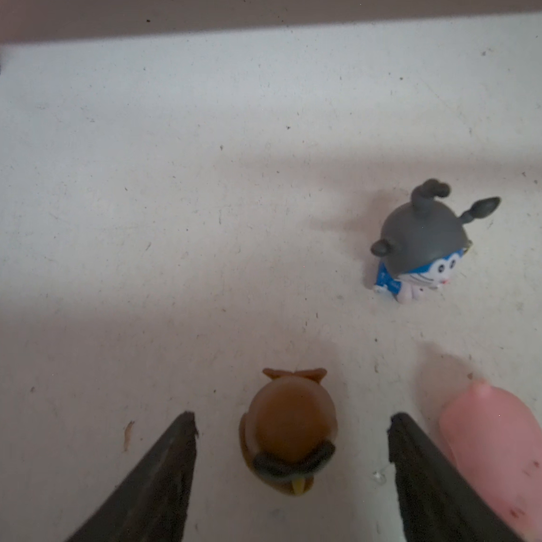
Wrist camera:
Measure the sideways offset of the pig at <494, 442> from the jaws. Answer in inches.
2.5 inches to the right
